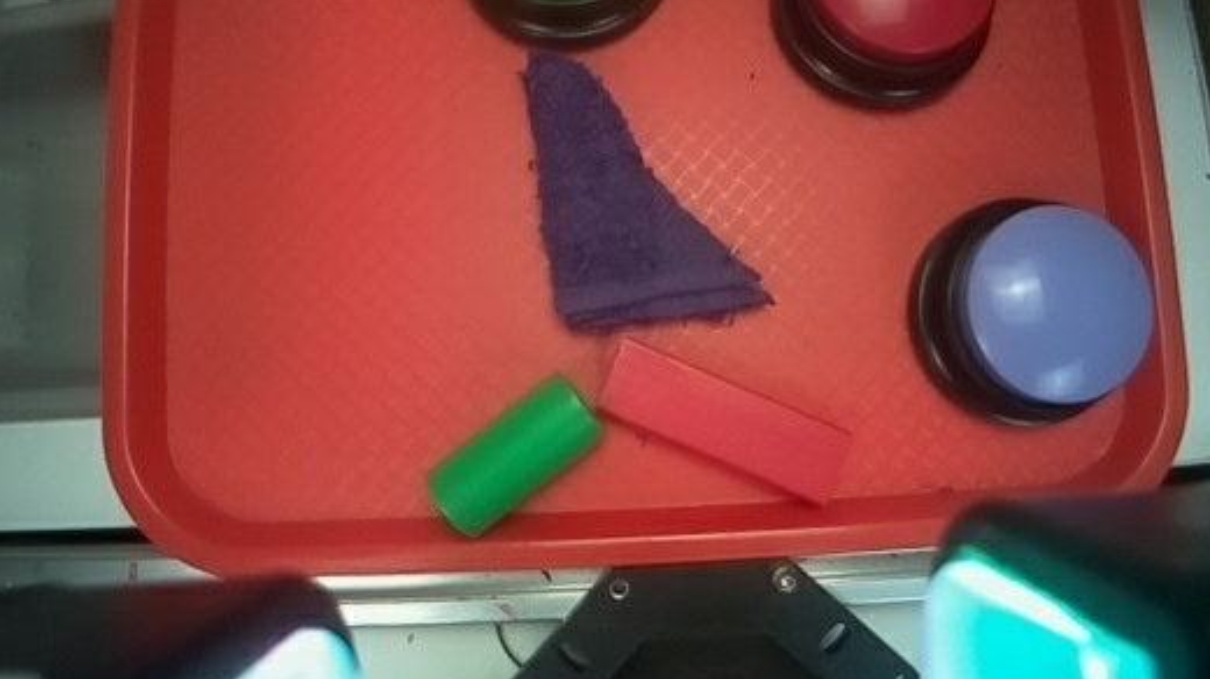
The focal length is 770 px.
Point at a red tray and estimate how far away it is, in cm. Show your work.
Pixel: (329, 277)
Endpoints: (113, 203), (1159, 161)
Apparent span = sqrt((1159 - 113)**2 + (203 - 161)**2) = 1047 px
Physical span ~ 40.3 cm
Depth = focal length * physical span / apparent span = 770 * 40.3 / 1047 = 29.6 cm
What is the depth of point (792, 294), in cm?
29.2
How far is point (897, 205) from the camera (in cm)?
29.6
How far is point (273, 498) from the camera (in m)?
0.28
